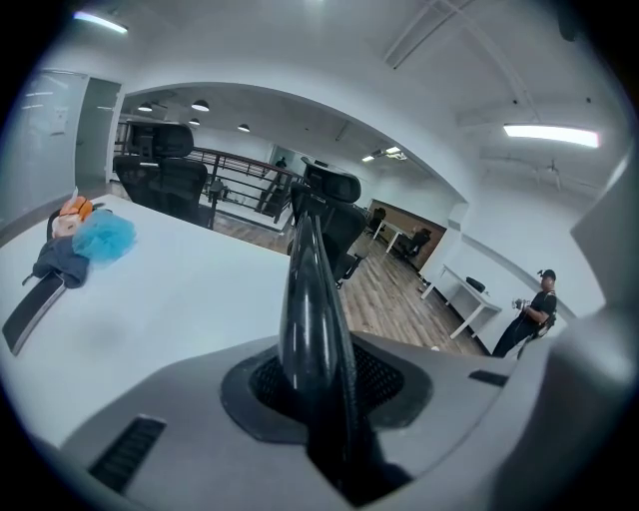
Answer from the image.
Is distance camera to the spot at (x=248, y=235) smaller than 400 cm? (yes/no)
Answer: yes
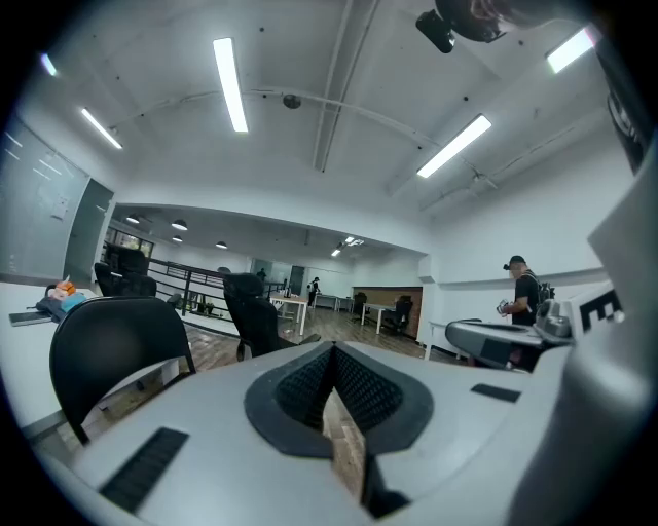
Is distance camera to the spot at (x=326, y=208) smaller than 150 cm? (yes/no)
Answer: no
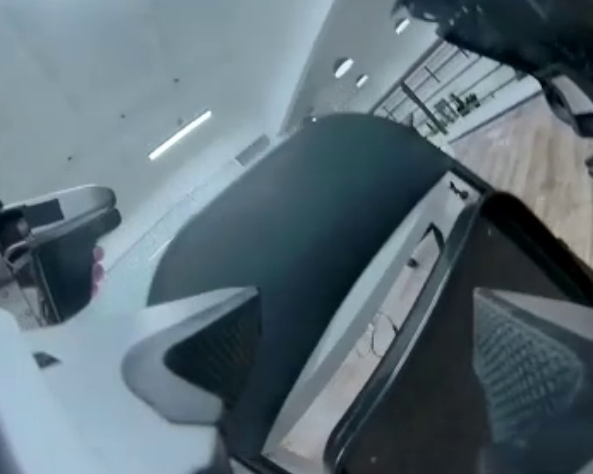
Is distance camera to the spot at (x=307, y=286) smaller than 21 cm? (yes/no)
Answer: no
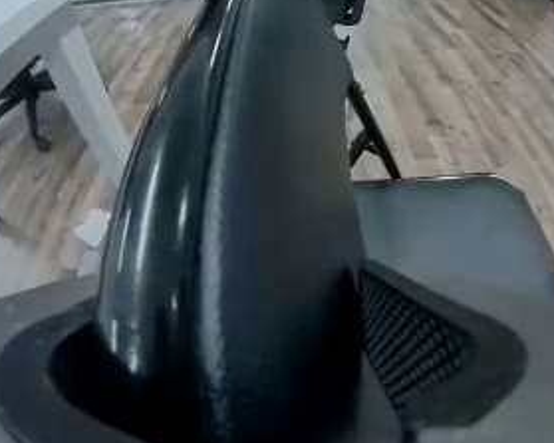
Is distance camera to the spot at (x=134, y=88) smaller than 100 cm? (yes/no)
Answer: no
